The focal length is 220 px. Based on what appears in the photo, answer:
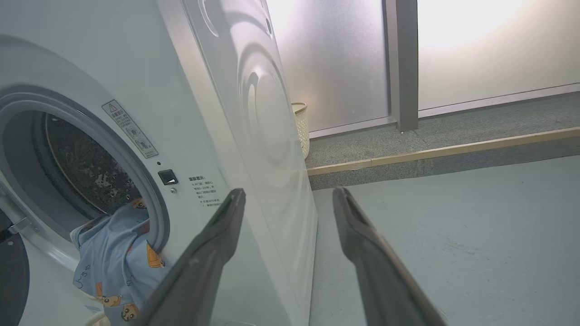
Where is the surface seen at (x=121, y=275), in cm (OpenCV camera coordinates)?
(-31.9, 21.7, 41.4)

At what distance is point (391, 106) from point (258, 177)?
104.3 centimetres

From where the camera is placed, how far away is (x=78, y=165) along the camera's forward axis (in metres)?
0.511

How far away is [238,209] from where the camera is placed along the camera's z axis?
0.339 ft

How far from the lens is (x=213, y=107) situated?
28.8 centimetres

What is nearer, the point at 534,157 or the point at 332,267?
the point at 332,267

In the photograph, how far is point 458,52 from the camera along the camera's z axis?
104.0 cm

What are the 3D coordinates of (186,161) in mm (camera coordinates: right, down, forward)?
(-137, 0, 295)

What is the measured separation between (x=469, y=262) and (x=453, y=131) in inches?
26.17

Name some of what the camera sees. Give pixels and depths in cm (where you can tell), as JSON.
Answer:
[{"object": "pale woven bin", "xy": [301, 126]}, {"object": "wooden strip", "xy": [443, 151], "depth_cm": 93.7}]

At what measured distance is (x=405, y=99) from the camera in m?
1.085

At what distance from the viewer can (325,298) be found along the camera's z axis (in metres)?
0.633

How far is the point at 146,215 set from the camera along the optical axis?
1.630 feet

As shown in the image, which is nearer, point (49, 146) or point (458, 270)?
point (49, 146)

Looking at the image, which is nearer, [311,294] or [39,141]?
[39,141]

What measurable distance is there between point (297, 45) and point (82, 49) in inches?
40.40

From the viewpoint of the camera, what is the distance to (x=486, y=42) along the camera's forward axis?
1001mm

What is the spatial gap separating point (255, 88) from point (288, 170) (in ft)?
0.770
